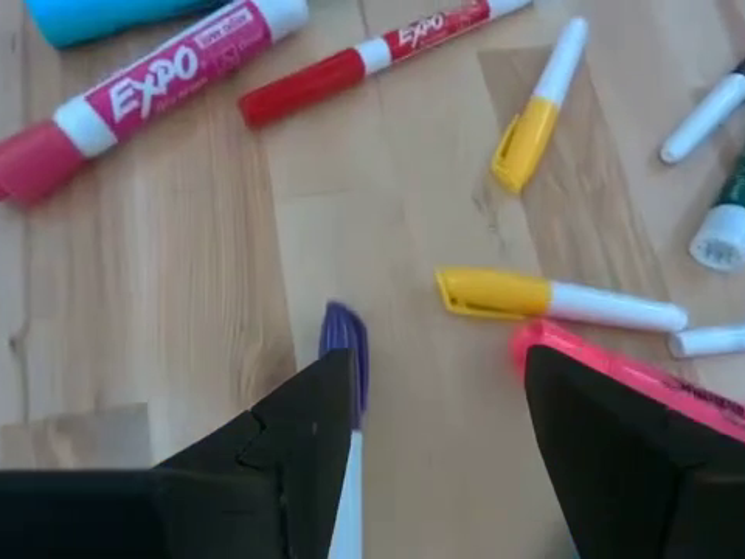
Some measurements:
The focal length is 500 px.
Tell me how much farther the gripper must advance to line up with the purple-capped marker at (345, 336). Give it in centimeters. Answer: 3.8 cm
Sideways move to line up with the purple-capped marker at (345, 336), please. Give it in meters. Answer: Left: 0.026 m
